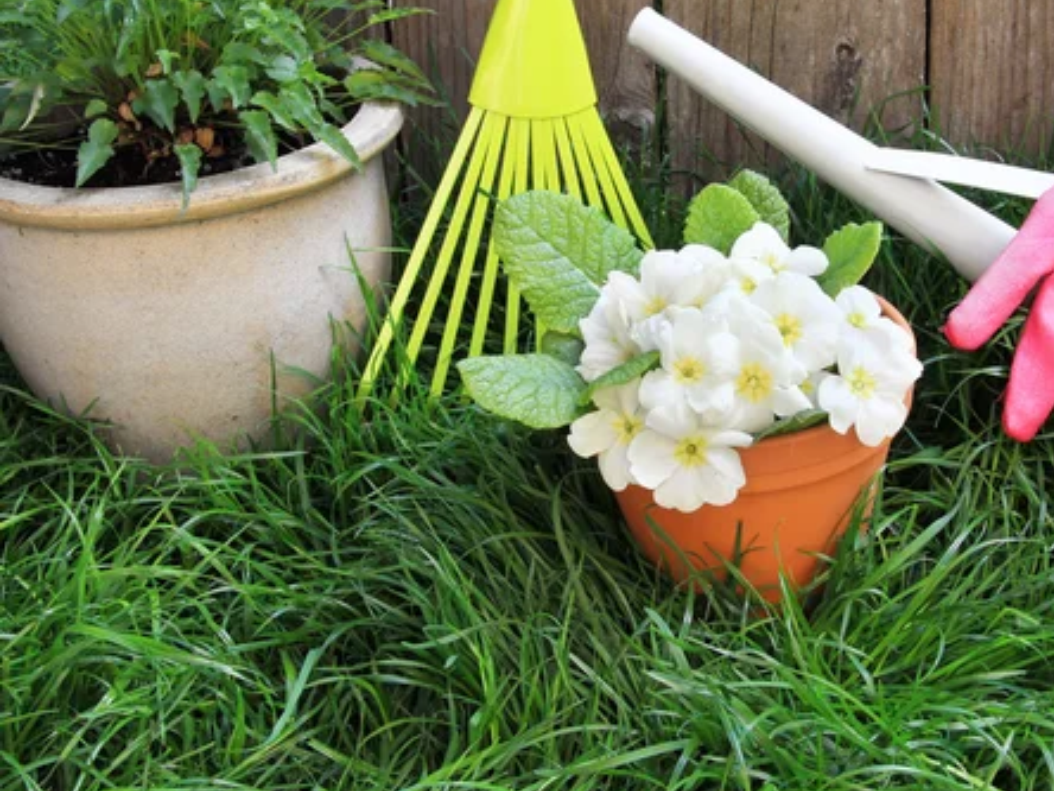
- How long is the terracotta flower pot at (767, 509) from one end to the other?
a. 13.6 centimeters
b. 29.1 centimeters
- a. 13.6 centimeters
- How wide is the potted green plant at (708, 376), so I know how far to open the claw?
a. 19.8 centimeters
b. 42.9 centimeters
- a. 19.8 centimeters
- Quick check: width of the rake tine at (418, 257)?
- 0.7 centimeters.
- How far off is the rake tine at (418, 257) from the terracotta flower pot at (767, 509)?
a. 26.0 centimeters
b. 14.6 centimeters
c. 8.2 centimeters
- a. 26.0 centimeters
- Depth estimate for the terracotta flower pot at (767, 509), please.
a. 143.2 centimeters
b. 100.3 centimeters
c. 49.2 centimeters
d. 70.3 centimeters
- b. 100.3 centimeters
